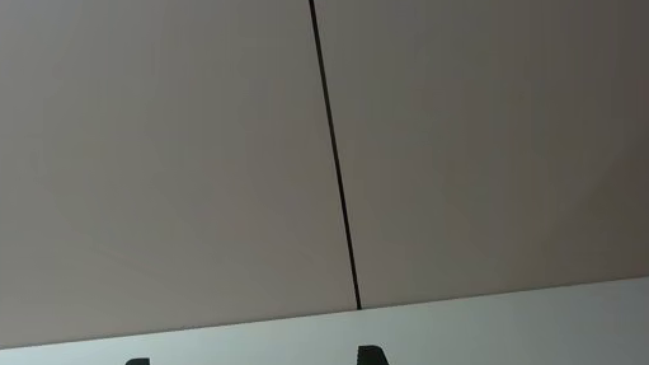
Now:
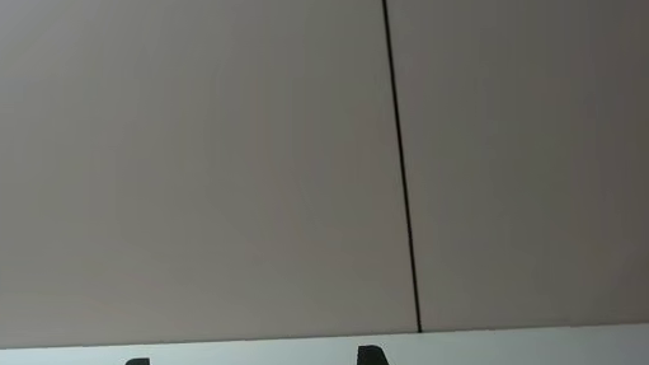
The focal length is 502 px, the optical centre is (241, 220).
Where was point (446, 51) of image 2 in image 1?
[372, 29]
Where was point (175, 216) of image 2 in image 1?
[108, 206]
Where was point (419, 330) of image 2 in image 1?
[359, 307]
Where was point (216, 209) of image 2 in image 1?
[150, 197]
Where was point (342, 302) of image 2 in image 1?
[282, 285]
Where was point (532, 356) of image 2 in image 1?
[465, 327]
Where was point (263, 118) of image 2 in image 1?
[193, 101]
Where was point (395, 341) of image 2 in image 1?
[339, 320]
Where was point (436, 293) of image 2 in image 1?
[373, 270]
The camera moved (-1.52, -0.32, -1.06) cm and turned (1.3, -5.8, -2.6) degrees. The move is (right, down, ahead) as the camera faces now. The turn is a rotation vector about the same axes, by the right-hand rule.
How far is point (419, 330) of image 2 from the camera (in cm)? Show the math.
Same point in image 1: (359, 307)
Lens distortion: small
Corrected for the turn = (359, 307) rotated by (-1.3, 5.8, 2.6) degrees = (410, 328)
Shift in x = 410 - 419 = -9 px, too small to triangulate
Depth ≈ 56.1 cm
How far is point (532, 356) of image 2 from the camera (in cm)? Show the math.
Same point in image 1: (465, 327)
Lens distortion: small
Corrected for the turn = (465, 327) rotated by (-1.3, 5.8, 2.6) degrees = (525, 357)
Shift in x = 525 - 532 = -7 px, too small to triangulate
Depth ≈ 48.6 cm
